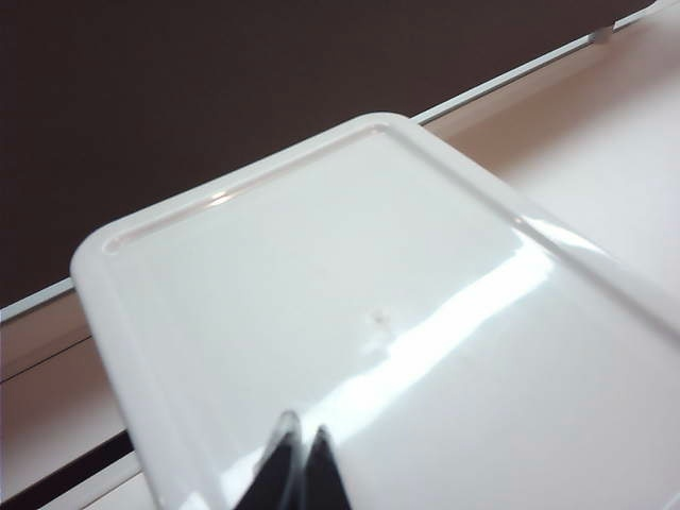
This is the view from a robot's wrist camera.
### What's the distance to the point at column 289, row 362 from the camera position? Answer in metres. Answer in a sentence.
The camera is 0.122 m from the point at column 289, row 362.

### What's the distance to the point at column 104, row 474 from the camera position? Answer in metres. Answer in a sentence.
The camera is 0.258 m from the point at column 104, row 474.

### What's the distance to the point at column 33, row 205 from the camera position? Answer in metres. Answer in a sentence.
The camera is 0.275 m from the point at column 33, row 205.

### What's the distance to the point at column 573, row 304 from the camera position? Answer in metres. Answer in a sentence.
The camera is 0.128 m from the point at column 573, row 304.

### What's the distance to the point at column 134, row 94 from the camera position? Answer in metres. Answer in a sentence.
The camera is 0.266 m from the point at column 134, row 94.

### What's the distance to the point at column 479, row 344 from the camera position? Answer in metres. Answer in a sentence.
The camera is 0.125 m from the point at column 479, row 344.

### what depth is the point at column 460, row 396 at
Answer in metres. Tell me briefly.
Approximately 0.117 m.

